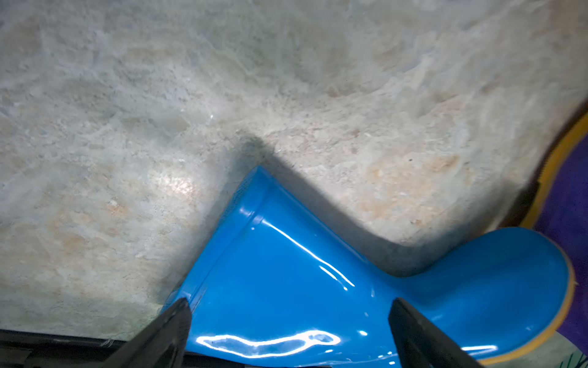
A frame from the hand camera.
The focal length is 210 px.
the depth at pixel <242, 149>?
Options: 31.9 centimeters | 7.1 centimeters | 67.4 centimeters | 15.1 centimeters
15.1 centimeters
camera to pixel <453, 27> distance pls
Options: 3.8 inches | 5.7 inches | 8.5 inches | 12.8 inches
5.7 inches
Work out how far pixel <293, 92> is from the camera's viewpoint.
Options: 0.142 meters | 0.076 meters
0.142 meters
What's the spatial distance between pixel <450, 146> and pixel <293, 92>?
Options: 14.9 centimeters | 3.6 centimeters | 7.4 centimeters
14.9 centimeters
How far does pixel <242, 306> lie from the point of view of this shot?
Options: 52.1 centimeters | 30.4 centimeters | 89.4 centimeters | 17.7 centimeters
17.7 centimeters
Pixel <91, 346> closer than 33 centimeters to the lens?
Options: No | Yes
Yes
